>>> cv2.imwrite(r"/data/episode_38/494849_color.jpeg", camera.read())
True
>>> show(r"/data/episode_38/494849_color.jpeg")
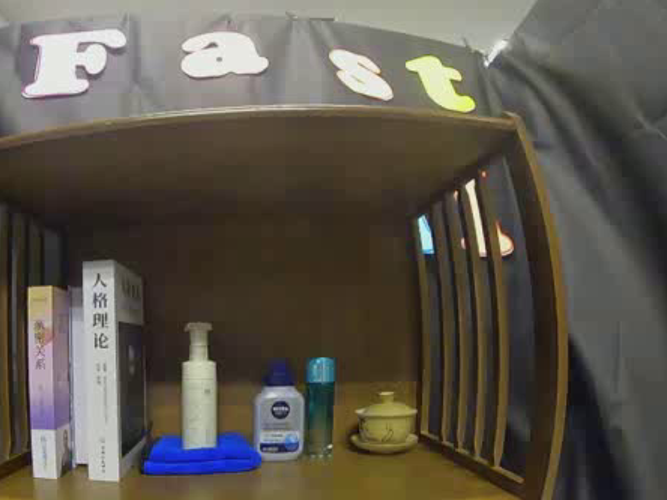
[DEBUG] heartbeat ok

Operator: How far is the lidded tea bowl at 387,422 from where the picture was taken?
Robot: 23.1 in
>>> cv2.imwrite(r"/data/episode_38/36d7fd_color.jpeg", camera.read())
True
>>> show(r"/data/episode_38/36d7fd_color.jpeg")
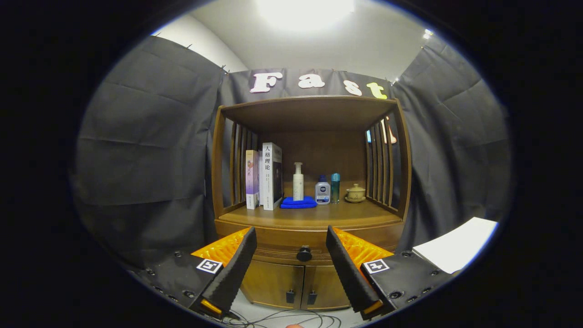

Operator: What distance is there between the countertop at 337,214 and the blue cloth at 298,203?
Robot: 6.1 in
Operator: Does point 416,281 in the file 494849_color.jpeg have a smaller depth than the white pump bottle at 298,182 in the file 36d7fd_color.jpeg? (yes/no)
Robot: No
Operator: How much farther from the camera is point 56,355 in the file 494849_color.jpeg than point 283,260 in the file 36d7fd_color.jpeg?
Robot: 3.9 in
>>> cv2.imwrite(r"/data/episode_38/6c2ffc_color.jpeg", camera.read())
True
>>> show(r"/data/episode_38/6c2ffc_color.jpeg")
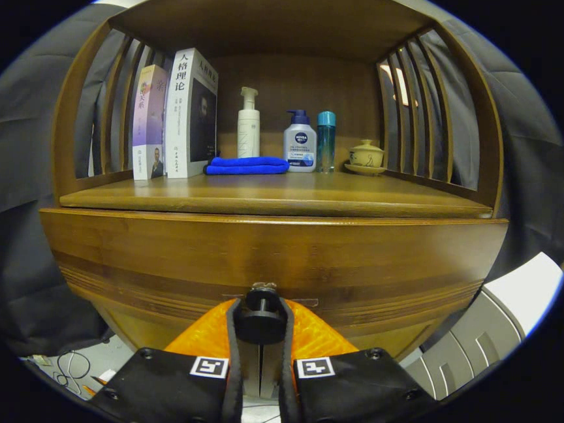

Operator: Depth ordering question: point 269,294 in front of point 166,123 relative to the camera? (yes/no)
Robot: Yes
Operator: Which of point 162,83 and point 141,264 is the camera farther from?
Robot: Point 162,83
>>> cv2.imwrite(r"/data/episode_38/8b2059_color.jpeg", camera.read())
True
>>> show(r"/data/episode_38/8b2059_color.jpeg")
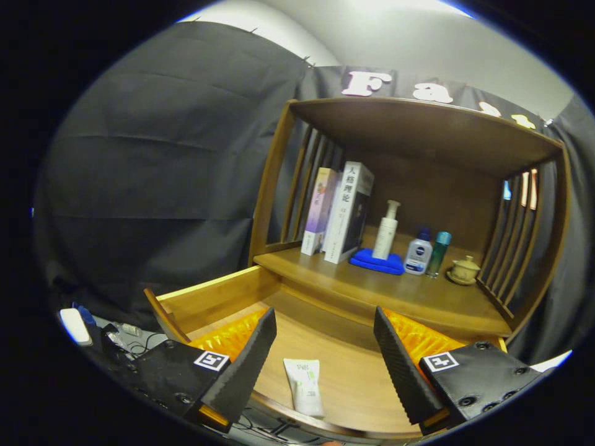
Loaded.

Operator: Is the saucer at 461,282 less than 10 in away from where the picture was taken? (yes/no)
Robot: No
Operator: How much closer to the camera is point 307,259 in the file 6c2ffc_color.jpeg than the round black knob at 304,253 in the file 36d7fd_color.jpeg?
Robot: 5.9 in
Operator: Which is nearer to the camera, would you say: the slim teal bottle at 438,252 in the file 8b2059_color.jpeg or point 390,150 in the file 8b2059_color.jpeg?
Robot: The slim teal bottle at 438,252 in the file 8b2059_color.jpeg
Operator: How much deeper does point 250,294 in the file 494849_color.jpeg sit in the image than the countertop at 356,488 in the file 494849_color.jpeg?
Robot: 10.5 in
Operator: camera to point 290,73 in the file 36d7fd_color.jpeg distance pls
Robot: 42.7 in
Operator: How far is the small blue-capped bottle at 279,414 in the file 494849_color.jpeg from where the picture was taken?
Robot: 22.0 in
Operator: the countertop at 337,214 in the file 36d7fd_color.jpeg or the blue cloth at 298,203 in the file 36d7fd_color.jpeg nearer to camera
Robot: The countertop
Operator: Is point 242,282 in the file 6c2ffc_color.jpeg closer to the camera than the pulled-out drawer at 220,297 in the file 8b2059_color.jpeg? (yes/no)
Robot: Yes
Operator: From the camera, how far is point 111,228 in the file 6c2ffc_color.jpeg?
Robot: 6.0 in
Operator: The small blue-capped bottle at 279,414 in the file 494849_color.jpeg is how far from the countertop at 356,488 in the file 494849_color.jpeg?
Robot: 6.2 in
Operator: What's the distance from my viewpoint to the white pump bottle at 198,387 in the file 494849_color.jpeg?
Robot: 22.0 in
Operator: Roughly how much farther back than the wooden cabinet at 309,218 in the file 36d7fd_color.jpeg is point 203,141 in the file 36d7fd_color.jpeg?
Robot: 18.3 in
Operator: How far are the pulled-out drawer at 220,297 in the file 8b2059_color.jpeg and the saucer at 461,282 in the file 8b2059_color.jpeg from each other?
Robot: 21.5 in
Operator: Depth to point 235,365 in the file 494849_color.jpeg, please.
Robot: 26.6 in
